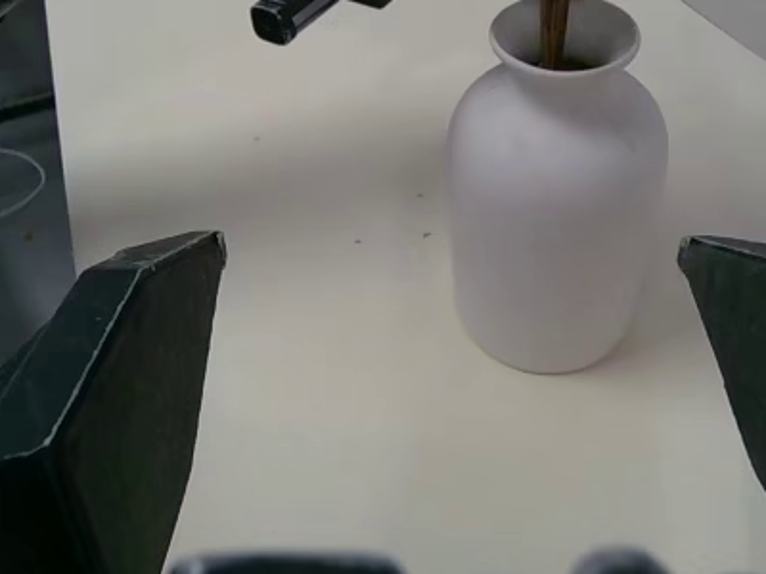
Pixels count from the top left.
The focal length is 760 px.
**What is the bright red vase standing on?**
The vase is white, not red; it's on a pale tabletop.

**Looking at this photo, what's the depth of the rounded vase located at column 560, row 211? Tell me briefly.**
24.7 cm, roughly.

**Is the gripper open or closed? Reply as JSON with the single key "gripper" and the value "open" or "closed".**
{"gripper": "open"}

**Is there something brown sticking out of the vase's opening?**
Yes, there is.

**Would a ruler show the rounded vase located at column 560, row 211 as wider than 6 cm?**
yes

